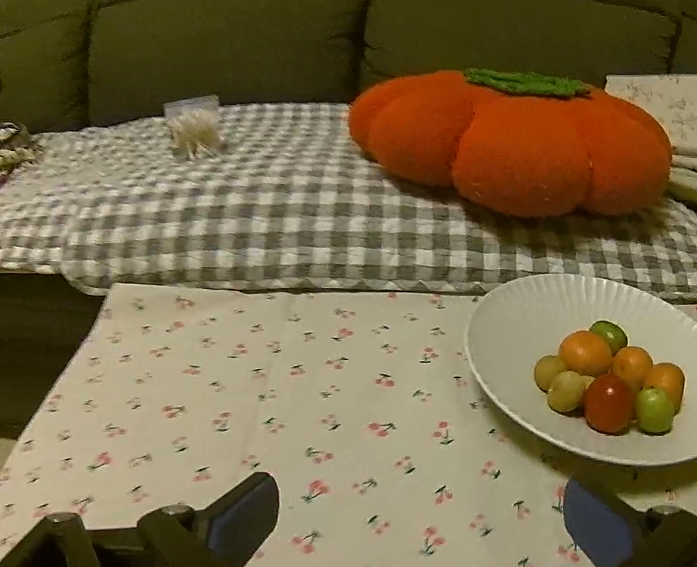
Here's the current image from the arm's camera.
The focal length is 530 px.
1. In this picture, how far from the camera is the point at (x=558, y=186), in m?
Roughly 0.443 m from the viewpoint.
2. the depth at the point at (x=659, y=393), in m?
Depth: 0.286 m.
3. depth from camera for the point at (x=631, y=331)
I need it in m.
Around 0.394 m.
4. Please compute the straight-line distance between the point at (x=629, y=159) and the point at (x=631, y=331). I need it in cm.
It comes to 17.5 cm.
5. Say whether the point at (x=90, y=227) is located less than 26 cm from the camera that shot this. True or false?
false
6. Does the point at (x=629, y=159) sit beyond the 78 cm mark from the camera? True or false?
false
